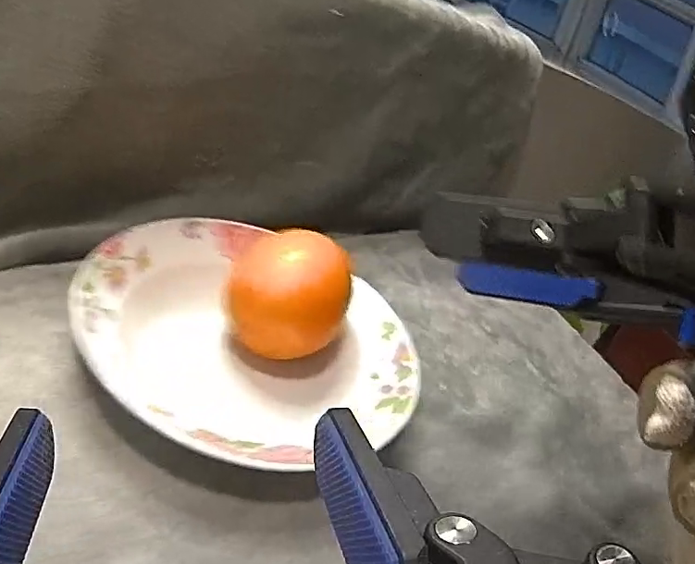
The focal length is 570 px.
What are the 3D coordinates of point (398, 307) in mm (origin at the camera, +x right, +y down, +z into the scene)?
(36, 17, 392)

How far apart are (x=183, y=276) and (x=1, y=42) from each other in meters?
0.161

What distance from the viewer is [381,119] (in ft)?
1.329

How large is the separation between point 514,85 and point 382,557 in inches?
18.63

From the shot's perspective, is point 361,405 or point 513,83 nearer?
point 361,405

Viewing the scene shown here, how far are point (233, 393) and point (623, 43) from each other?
209.4 centimetres

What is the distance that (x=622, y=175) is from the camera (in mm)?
785

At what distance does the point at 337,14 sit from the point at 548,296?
0.213m

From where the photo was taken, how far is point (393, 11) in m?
0.353

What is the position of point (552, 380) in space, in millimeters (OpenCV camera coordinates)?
(154, 70, 396)

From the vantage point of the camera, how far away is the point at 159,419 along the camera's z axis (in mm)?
208

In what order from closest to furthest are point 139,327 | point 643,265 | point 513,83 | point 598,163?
point 643,265 < point 139,327 < point 513,83 < point 598,163

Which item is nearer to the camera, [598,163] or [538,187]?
[538,187]

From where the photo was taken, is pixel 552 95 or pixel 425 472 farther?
pixel 552 95

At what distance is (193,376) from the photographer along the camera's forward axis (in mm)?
267

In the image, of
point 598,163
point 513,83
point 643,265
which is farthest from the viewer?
point 598,163

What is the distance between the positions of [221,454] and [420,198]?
334 mm

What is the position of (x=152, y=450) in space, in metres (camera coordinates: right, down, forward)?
(-0.081, 0.073, 0.226)

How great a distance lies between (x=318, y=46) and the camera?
1.089ft

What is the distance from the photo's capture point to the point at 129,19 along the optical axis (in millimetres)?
241

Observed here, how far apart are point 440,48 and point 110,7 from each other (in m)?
0.251

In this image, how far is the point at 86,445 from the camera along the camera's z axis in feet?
0.700

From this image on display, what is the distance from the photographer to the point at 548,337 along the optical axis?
17.45 inches
